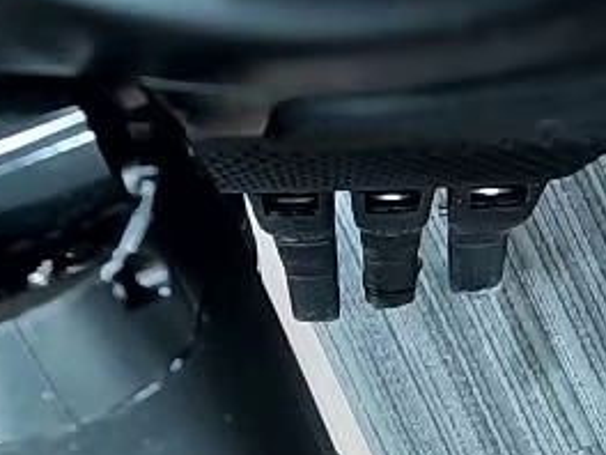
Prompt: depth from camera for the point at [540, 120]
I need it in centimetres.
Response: 6.5 centimetres.

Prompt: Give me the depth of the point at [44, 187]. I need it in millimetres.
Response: 62 millimetres.

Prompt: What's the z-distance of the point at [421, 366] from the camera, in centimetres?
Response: 67.2 centimetres.

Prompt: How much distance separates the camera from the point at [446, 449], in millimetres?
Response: 657 millimetres.

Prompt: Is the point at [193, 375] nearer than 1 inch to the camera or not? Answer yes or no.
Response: No.

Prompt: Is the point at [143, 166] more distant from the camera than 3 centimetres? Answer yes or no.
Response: Yes.

